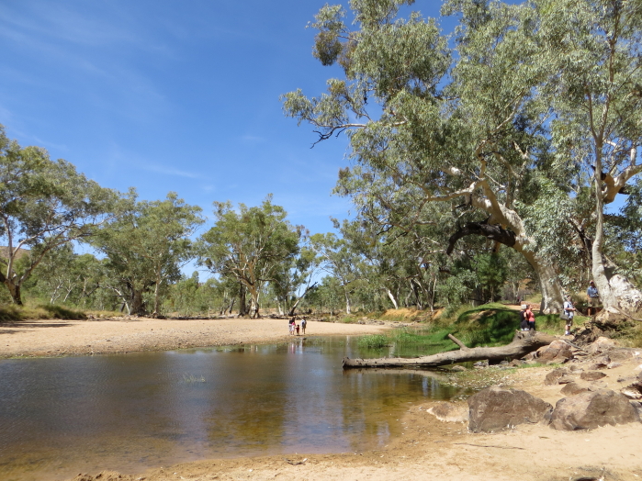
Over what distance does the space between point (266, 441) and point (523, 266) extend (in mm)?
42823

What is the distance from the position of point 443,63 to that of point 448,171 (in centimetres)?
560

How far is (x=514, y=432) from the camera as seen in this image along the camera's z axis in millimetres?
6343

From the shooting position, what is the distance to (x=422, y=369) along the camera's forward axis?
49.1ft

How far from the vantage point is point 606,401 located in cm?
598

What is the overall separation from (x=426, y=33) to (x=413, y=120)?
4531mm

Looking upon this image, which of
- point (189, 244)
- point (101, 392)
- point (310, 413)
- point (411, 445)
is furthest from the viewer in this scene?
point (189, 244)

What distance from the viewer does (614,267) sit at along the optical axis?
50.4ft

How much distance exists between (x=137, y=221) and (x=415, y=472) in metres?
47.7

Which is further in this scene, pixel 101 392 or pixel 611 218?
pixel 611 218

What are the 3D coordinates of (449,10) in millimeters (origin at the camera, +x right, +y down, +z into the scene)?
(6603, -11779, 20994)

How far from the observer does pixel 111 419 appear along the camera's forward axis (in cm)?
824

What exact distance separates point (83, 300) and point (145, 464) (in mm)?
64272

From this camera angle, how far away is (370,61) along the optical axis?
18.9 metres

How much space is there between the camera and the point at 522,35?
17.5 m

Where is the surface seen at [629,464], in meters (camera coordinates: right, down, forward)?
(3.60, 2.62, 4.65)

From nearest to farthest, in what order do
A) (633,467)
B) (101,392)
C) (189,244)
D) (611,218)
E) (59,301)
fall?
1. (633,467)
2. (101,392)
3. (611,218)
4. (189,244)
5. (59,301)

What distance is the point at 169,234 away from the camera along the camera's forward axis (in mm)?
42631

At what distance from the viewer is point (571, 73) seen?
1328 centimetres

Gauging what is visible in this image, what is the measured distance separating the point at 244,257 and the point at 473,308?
30.9 meters

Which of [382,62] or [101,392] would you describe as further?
[382,62]

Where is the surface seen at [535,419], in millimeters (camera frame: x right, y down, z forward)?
(3565, 2991, 6659)

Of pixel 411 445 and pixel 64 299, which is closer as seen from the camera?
pixel 411 445
